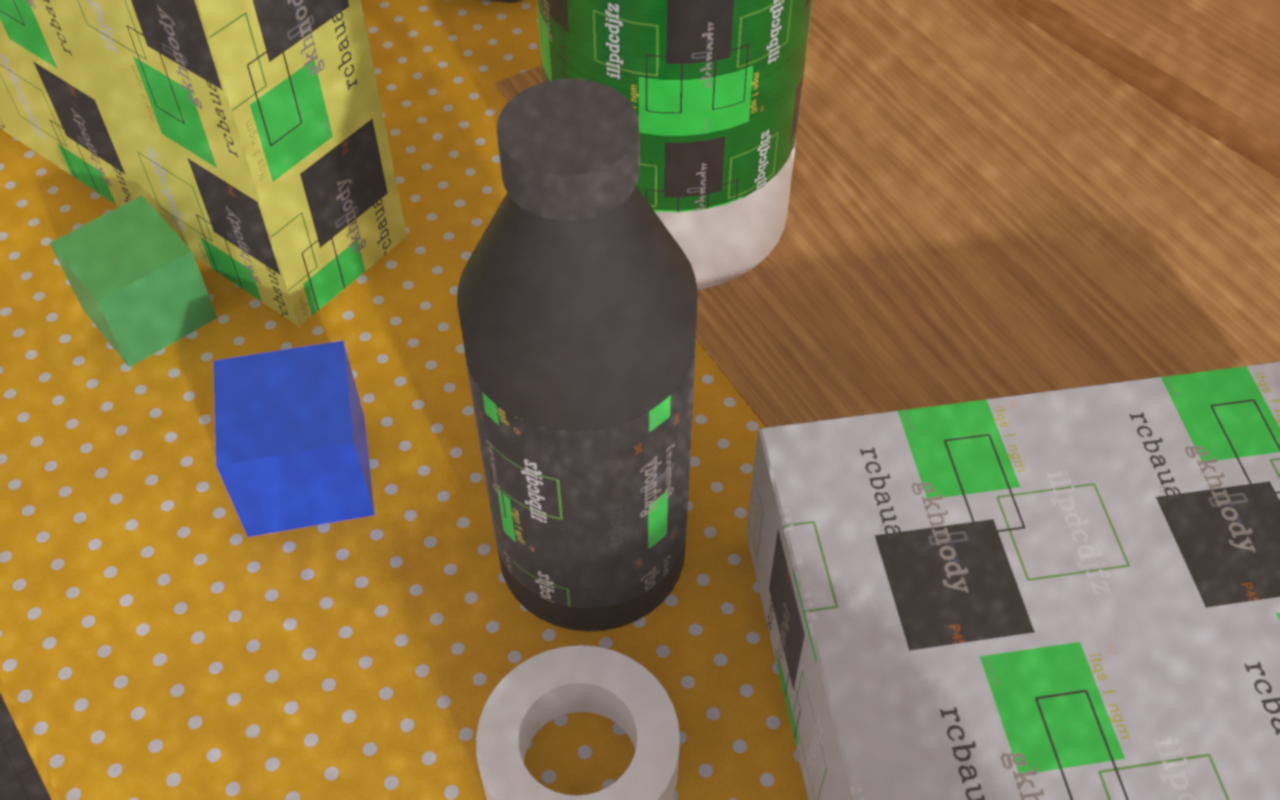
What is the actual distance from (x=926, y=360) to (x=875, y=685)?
0.537 feet

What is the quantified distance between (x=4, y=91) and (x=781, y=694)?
36.0cm

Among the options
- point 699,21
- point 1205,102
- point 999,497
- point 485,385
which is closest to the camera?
point 485,385

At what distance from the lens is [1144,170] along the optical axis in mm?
524

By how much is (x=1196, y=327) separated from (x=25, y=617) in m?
0.395

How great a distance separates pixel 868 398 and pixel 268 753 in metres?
0.220

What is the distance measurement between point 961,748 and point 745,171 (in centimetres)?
20.6

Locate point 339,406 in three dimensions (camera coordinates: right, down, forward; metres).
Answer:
(-0.090, 0.002, 0.409)

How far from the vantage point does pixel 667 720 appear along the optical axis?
0.371 metres

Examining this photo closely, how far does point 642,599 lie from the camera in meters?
0.402

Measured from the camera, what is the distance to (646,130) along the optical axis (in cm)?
42.8

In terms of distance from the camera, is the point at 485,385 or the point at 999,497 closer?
the point at 485,385

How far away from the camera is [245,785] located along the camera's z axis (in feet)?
1.246

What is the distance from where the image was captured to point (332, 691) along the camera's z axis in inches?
15.61

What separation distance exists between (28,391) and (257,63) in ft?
0.488

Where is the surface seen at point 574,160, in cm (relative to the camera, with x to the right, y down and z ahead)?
(-1.3, -4.9, 28.1)

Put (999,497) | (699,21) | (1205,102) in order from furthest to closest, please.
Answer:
(1205,102) → (699,21) → (999,497)

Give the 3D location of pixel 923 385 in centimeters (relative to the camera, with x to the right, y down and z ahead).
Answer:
(9.6, -0.5, 46.2)

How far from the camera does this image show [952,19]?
1.901ft

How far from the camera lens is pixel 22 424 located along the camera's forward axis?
45.4 cm

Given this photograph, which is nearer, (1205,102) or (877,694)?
(877,694)

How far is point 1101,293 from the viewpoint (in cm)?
48.7
